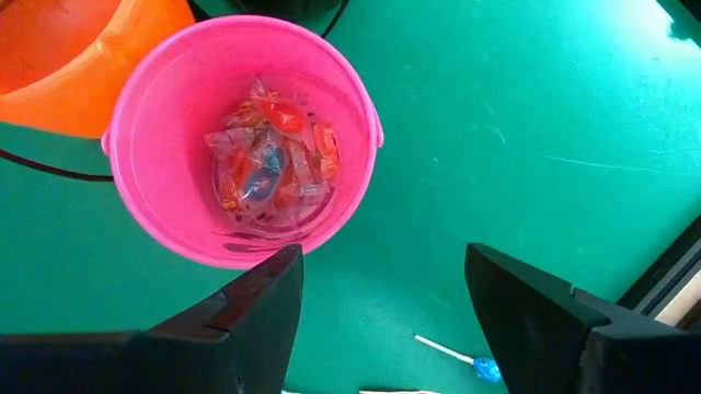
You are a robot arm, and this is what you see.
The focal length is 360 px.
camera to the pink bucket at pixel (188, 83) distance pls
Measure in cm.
Approximately 23.0 cm.
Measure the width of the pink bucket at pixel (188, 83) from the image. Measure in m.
Looks like 0.145 m.
